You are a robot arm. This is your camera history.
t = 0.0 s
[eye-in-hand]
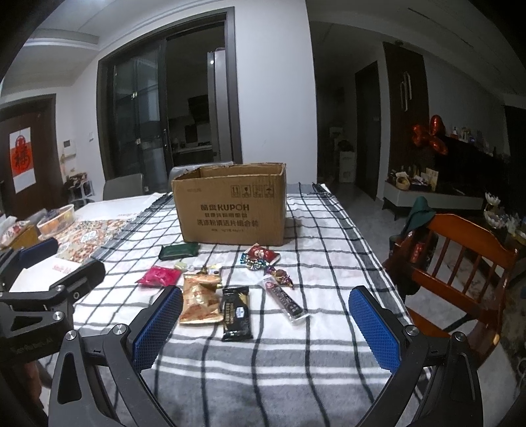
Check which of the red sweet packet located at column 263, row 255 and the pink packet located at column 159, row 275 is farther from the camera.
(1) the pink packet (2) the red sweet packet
2
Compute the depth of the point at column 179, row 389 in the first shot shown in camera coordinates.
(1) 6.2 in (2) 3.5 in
1
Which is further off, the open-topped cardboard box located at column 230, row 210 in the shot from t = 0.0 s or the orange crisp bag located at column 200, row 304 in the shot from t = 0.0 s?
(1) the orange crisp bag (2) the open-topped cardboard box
2
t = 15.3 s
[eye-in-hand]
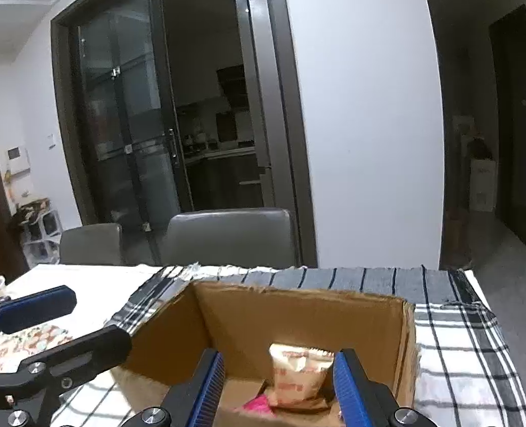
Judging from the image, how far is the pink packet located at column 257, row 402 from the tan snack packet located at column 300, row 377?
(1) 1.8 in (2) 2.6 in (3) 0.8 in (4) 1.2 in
2
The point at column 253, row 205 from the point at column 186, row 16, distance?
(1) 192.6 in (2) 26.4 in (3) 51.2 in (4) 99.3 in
4
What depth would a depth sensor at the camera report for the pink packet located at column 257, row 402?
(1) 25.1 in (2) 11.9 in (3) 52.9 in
2
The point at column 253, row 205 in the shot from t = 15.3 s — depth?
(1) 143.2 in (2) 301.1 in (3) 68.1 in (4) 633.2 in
1
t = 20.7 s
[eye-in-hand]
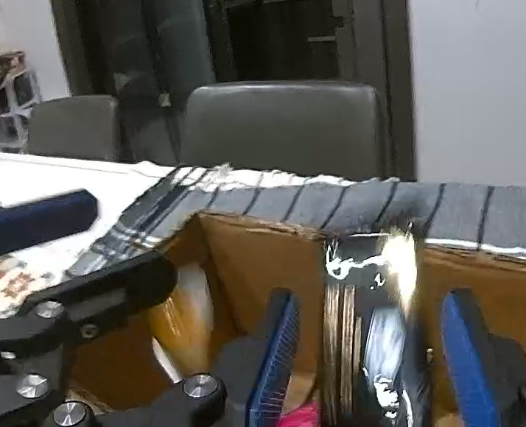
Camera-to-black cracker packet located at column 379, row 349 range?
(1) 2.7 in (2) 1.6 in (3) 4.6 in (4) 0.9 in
3
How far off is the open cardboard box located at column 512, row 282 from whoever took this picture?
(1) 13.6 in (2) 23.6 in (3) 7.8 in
3
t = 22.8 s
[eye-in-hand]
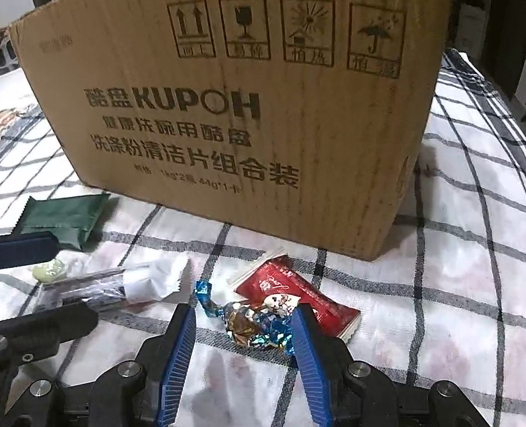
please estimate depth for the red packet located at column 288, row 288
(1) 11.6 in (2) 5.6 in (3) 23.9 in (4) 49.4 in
2
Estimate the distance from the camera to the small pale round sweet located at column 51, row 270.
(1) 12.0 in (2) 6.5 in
2
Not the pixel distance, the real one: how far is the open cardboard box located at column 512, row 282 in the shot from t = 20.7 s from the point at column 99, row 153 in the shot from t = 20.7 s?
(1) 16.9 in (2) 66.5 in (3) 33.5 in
3
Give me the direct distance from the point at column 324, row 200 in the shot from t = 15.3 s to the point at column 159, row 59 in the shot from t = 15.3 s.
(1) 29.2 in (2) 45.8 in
2
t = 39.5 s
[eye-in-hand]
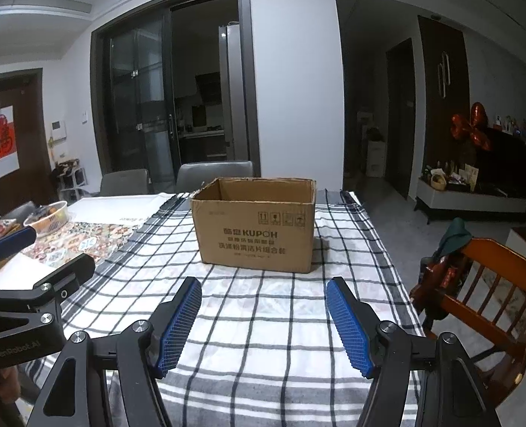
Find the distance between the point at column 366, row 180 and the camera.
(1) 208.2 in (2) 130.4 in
2
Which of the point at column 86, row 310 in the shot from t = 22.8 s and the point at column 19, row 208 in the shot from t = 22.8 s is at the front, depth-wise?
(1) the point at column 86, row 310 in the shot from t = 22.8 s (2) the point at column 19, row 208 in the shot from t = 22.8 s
1
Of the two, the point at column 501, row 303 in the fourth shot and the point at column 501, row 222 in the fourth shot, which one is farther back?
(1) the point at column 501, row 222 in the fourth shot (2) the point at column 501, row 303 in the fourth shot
1
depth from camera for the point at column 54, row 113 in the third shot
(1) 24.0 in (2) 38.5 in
2
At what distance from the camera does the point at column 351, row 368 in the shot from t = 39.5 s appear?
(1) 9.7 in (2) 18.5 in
1
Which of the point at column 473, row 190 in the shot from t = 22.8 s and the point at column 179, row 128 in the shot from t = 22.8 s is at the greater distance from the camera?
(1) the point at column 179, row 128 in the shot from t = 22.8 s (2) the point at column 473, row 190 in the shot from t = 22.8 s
2
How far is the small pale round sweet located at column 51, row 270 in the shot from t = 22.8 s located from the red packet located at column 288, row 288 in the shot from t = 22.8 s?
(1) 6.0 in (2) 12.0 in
1
